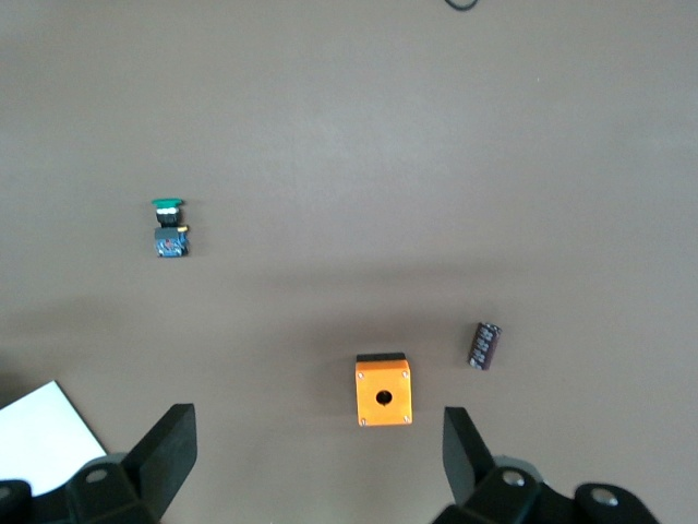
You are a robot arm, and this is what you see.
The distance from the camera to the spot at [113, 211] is 59.1 cm.
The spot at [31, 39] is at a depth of 55.8 cm.
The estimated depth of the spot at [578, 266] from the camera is 59.5 cm.
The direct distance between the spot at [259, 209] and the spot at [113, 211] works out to 20.6 cm.
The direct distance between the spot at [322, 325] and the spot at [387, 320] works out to 9.5 cm.
